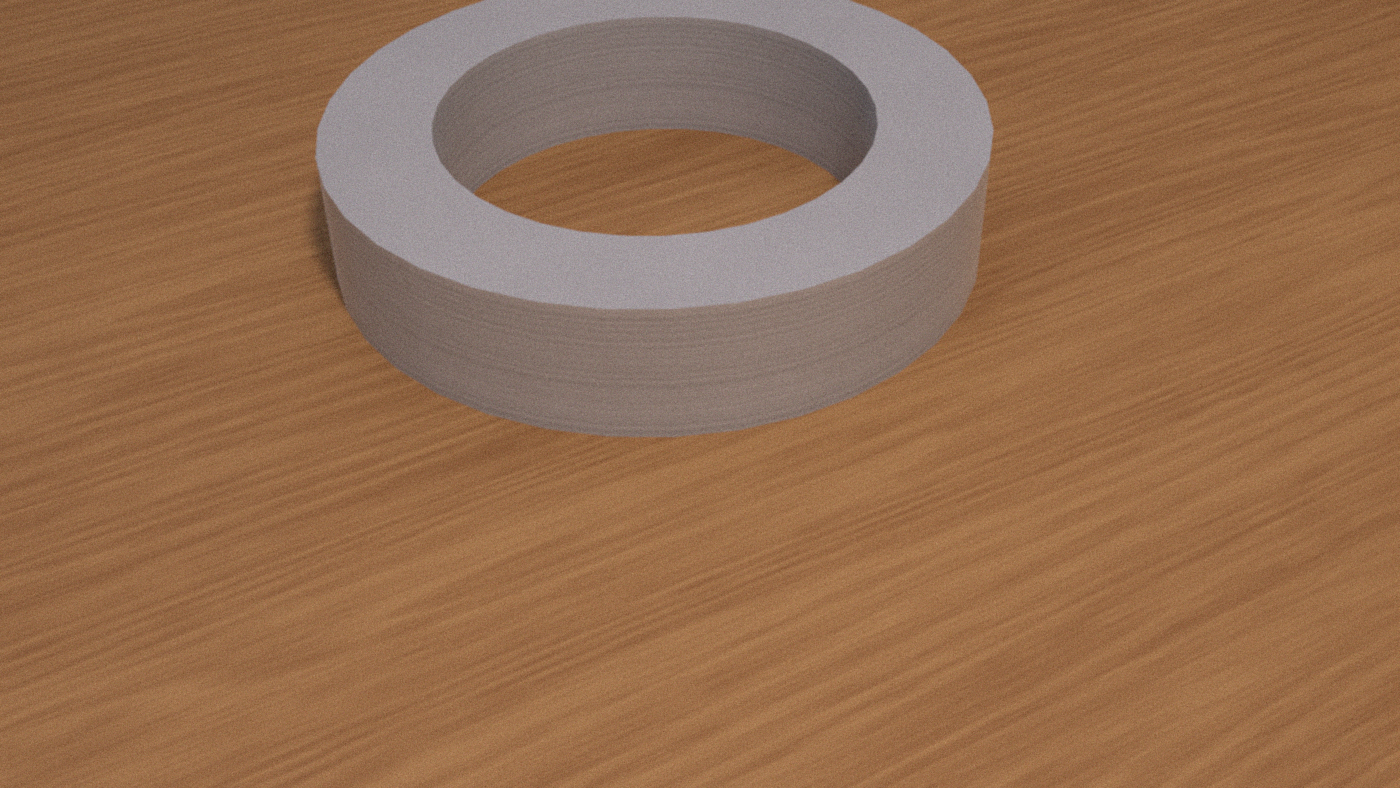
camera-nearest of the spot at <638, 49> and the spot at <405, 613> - The spot at <405, 613>
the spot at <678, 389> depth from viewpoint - 24.4 centimetres
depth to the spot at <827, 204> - 25.6 centimetres
